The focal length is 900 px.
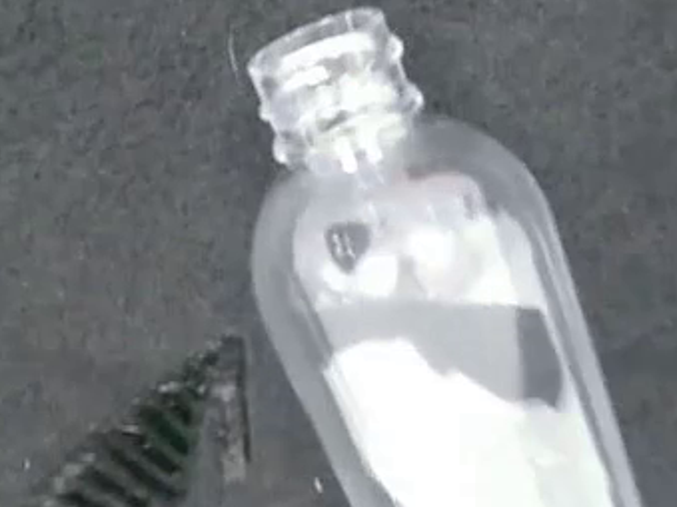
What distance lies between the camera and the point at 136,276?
0.147 meters

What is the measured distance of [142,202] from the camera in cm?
14.2

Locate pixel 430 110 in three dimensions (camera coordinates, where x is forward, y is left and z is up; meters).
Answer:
(0.143, -0.015, 0.023)

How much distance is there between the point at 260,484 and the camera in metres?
0.165

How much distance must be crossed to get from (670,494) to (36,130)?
13.4cm

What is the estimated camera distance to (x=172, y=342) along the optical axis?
0.152 metres

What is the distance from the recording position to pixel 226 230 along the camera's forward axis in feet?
0.478

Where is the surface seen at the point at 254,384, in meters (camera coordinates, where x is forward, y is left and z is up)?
(0.157, 0.014, -0.023)

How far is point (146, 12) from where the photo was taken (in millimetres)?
132

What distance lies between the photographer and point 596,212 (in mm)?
153

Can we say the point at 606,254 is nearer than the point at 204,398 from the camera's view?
No

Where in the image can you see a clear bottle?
(426,372)

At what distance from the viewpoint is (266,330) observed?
0.151 meters

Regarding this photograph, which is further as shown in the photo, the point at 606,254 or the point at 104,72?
the point at 606,254

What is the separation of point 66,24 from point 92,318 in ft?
0.153

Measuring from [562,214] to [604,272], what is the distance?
0.55 inches

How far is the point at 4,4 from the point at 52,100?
15 millimetres
